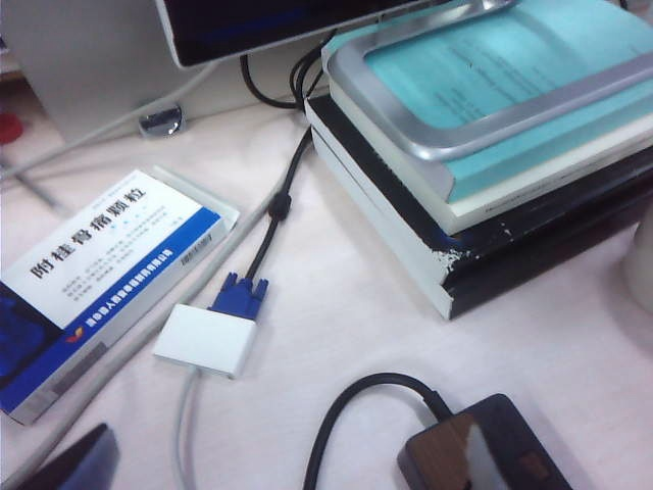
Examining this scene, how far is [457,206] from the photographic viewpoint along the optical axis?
0.316m

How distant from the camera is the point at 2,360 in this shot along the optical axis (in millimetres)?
297

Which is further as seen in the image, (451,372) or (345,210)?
(345,210)

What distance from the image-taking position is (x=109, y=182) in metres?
0.425

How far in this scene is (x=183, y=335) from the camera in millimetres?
318

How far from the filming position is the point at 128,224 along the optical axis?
365 mm

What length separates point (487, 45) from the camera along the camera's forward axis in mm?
383

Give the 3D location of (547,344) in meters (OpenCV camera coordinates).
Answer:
(0.151, 0.070, 0.332)

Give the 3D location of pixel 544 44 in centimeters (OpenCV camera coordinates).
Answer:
(17.2, -16.6, 38.2)

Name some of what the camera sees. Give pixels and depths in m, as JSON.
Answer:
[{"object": "books", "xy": [480, 174], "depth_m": 0.306}, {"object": "blue plug", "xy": [239, 298], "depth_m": 0.338}]

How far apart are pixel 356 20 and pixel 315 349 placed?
0.694ft

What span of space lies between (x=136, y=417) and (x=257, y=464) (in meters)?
0.086

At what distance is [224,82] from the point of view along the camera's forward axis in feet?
1.504

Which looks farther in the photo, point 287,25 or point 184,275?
point 184,275

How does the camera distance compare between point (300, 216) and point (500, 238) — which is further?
point (300, 216)

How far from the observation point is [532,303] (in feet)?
1.155

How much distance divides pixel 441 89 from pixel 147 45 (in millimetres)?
255

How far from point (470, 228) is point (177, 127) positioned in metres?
0.303
